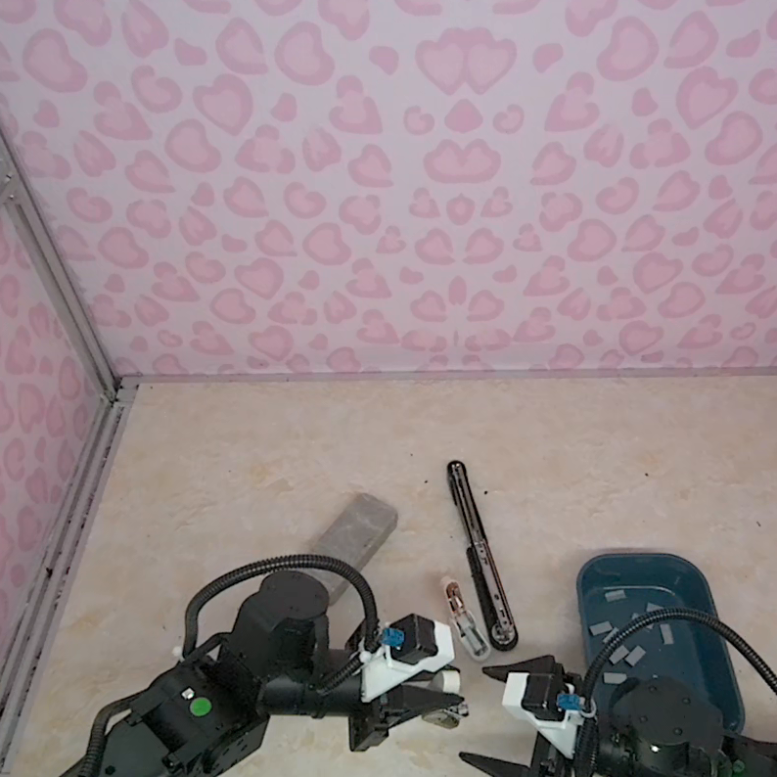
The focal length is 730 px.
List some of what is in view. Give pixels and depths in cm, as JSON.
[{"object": "black long stapler", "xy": [492, 592], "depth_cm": 94.8}]
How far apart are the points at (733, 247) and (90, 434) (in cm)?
106.3
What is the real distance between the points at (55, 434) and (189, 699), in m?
0.714
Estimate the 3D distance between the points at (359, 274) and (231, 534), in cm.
43.3
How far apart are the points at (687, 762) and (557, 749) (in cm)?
10.9
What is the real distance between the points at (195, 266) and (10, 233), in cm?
24.5
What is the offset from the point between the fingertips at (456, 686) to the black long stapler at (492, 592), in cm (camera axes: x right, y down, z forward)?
6.0, -3.4, 25.8
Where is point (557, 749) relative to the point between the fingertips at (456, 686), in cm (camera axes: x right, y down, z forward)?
8.6, 4.0, -4.5
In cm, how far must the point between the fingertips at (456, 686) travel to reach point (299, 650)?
18.2
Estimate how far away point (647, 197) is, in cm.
102.3
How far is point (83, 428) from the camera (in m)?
1.217
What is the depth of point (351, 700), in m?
0.623
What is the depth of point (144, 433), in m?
1.182
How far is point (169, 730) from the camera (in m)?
0.533
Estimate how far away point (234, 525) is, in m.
1.056
